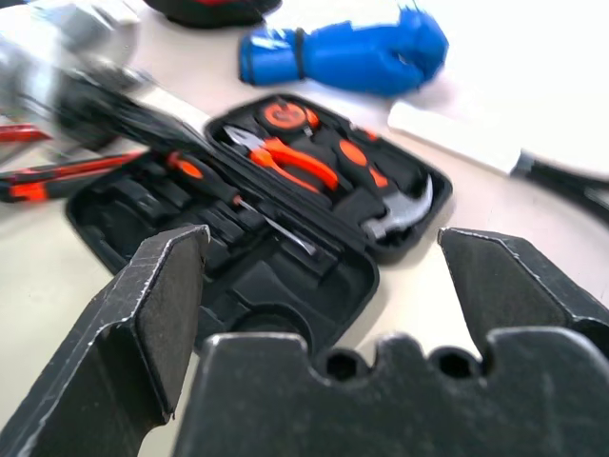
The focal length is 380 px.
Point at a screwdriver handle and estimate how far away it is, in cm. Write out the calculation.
Location: (197, 173)
Opposite edges: (197, 188), (212, 169)
Size in the image = √((212 - 197)² + (188 - 169)²) = 24 px
Actual size ≈ 2.2 cm
Distance = focal length × actual size / size in the image = 380 × 2.2 / 24 = 34.8 cm
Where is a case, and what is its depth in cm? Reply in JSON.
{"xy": [265, 286], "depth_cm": 26.7}
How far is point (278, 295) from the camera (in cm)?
26.3
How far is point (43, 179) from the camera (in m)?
0.315
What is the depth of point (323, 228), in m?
0.290
